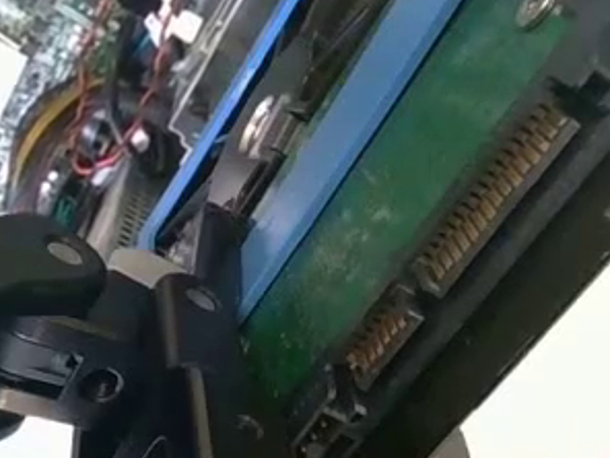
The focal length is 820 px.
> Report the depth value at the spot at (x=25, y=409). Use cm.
approx. 10.3 centimetres
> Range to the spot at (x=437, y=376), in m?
approx. 0.105 metres
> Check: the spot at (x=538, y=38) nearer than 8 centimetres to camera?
no
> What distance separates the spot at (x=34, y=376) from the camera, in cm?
approx. 10.3 centimetres
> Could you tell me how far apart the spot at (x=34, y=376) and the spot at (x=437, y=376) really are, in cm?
approx. 5.2 centimetres
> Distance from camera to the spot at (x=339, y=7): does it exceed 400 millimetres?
no
